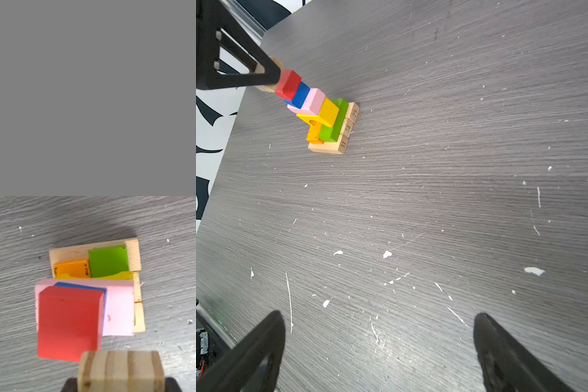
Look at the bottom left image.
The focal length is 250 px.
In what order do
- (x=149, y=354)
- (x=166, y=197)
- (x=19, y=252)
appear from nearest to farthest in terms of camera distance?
1. (x=149, y=354)
2. (x=166, y=197)
3. (x=19, y=252)

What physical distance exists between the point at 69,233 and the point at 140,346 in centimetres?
11.5

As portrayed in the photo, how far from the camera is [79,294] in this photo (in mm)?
124

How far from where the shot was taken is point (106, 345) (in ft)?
0.770

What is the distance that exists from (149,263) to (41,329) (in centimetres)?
11.8

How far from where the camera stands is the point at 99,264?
187 mm

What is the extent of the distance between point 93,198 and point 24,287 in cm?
9.8

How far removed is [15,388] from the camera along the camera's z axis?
25.9 cm

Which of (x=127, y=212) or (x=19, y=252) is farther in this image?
(x=19, y=252)

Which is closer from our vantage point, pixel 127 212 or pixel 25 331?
pixel 127 212

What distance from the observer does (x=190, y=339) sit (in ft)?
0.728

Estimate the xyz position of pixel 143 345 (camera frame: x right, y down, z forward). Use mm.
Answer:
(42, 42, 230)

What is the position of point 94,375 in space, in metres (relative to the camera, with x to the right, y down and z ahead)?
(-0.001, 0.024, 0.085)

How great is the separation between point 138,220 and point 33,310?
0.123 m

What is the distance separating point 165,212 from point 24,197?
12.1cm

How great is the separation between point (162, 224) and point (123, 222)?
3.3 cm

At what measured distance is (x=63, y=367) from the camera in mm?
247

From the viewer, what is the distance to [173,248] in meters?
0.202

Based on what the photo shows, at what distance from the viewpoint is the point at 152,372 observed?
8.5 cm

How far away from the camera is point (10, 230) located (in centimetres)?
21.8

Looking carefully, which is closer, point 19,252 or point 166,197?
point 166,197

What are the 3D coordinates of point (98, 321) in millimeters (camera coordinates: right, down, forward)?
(1, 12, 123)

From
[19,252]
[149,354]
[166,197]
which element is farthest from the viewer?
[19,252]
